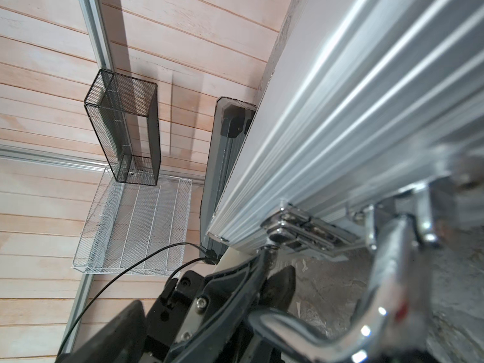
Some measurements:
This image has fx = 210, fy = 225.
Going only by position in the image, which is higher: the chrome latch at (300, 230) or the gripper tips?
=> The chrome latch at (300, 230).
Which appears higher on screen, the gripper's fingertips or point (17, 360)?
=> The gripper's fingertips.
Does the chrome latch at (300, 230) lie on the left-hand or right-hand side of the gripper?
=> Right.
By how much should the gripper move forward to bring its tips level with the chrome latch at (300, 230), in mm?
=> 10 millimeters.
